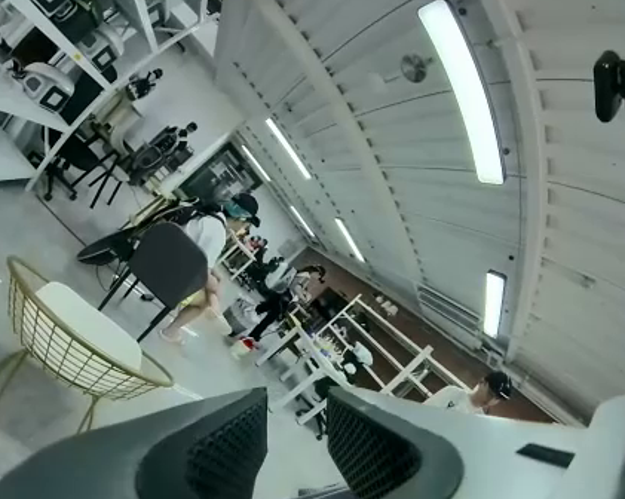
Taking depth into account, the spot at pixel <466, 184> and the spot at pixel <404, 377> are 301 cm apart.
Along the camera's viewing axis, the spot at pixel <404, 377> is 321 cm out.
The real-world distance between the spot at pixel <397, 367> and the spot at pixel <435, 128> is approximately 363 cm.
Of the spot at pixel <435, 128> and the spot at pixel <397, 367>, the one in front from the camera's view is the spot at pixel <435, 128>.
